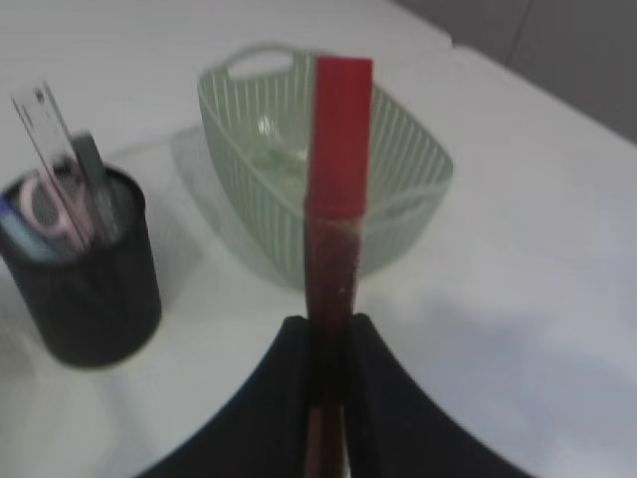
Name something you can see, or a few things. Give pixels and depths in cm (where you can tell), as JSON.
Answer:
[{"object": "black pen holder", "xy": [91, 300], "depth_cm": 28.9}, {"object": "clear ruler", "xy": [45, 123]}, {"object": "red colored glue stick", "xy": [338, 169], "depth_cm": 10.4}]

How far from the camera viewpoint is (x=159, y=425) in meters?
0.313

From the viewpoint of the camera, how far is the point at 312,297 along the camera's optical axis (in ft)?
0.376

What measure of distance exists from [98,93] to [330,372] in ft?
1.756

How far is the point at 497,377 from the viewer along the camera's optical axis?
0.363m

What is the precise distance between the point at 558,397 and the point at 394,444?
1.128 feet

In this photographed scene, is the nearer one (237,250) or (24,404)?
(24,404)

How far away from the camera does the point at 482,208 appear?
1.623 ft

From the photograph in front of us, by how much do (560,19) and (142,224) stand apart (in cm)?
112.2

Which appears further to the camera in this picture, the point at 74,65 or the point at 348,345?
the point at 74,65

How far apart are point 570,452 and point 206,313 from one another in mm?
271

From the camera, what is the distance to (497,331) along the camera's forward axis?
392 millimetres

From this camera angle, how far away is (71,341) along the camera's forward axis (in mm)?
316

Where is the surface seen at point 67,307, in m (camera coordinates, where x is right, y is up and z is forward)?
(-0.148, -0.049, 0.289)

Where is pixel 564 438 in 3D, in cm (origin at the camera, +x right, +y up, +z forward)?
(16.7, -14.6, 33.5)

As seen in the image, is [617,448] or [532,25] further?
[532,25]

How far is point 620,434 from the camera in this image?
0.341m

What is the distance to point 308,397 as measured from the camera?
10.4cm
